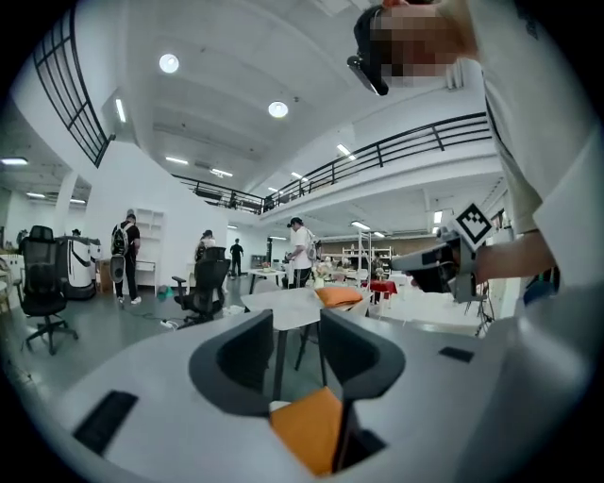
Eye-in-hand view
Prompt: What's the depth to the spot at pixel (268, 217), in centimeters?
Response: 548.9 centimeters.

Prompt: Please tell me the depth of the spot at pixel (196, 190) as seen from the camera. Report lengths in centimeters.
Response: 447.0 centimeters.

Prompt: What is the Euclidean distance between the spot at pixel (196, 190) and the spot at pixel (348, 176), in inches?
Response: 206.7 inches.

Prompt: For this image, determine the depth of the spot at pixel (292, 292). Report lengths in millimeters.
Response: 1310 millimeters.

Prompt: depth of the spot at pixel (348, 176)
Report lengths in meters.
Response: 3.387 meters.

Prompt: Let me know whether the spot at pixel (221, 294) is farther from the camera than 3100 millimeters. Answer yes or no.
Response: No.

